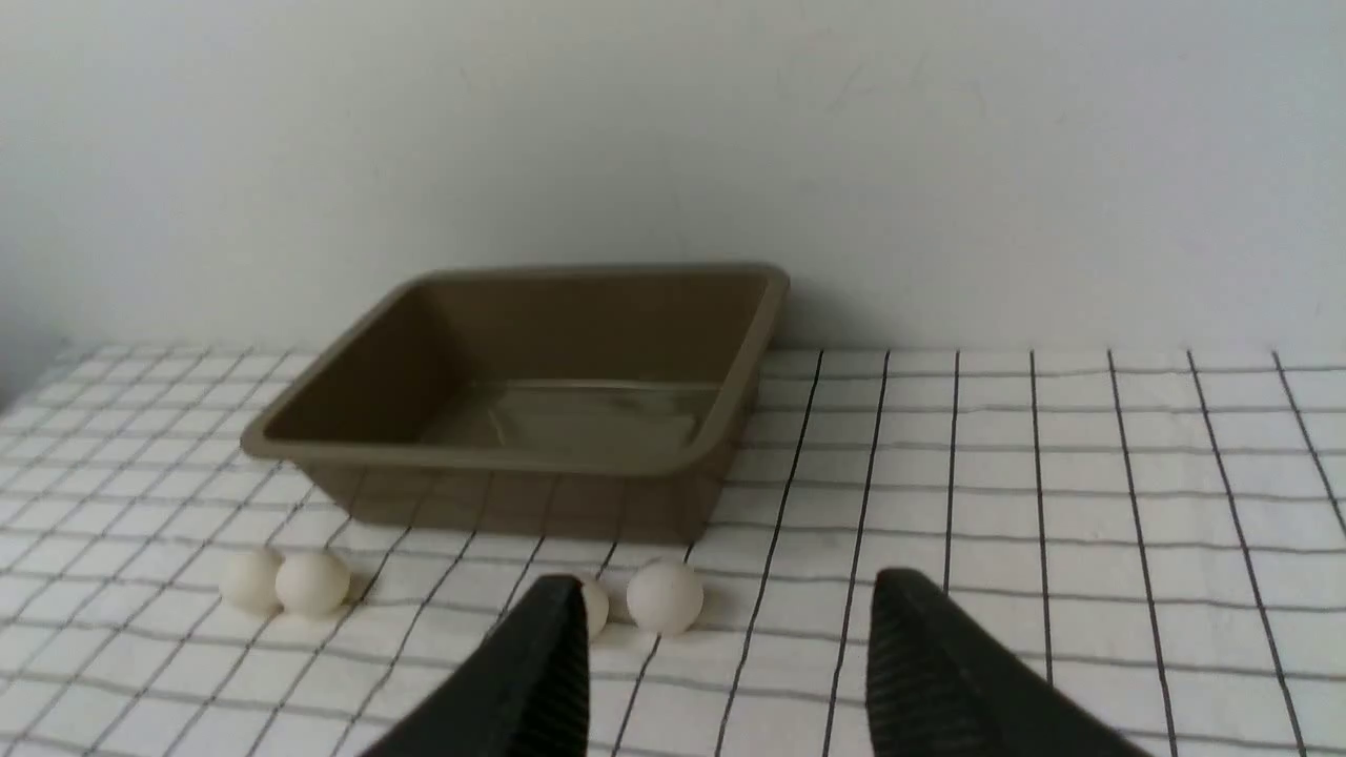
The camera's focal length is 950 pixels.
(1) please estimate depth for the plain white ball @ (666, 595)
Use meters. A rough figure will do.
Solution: 0.49 m
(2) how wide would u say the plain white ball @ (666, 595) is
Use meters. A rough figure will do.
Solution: 0.04 m
